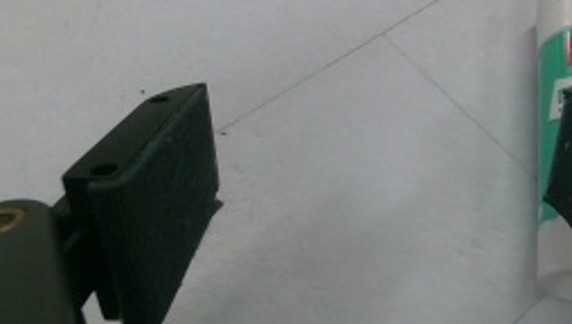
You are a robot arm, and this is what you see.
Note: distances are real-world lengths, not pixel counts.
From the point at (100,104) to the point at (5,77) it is 3.4 cm.
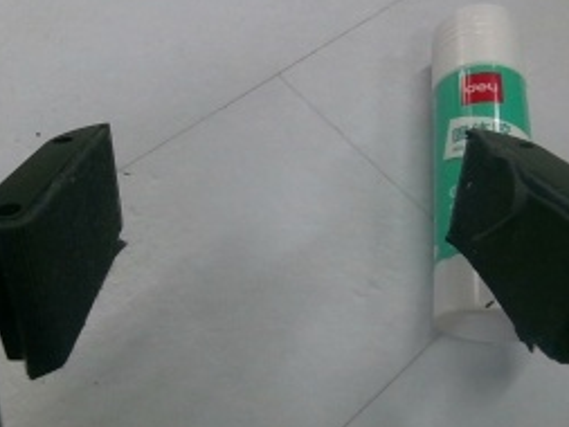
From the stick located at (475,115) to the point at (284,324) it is 7.4 cm.
